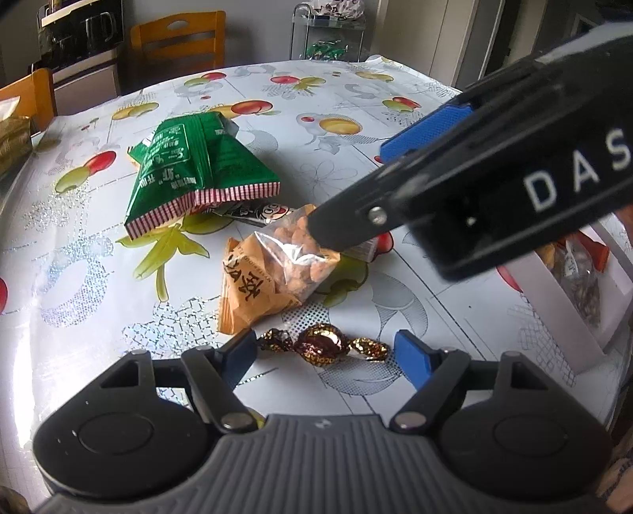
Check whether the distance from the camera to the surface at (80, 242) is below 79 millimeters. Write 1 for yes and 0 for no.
0
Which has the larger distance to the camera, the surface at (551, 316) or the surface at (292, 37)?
surface at (292, 37)
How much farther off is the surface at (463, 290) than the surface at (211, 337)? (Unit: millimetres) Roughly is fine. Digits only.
42
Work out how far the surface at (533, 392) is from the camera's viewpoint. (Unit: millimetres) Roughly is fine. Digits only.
59
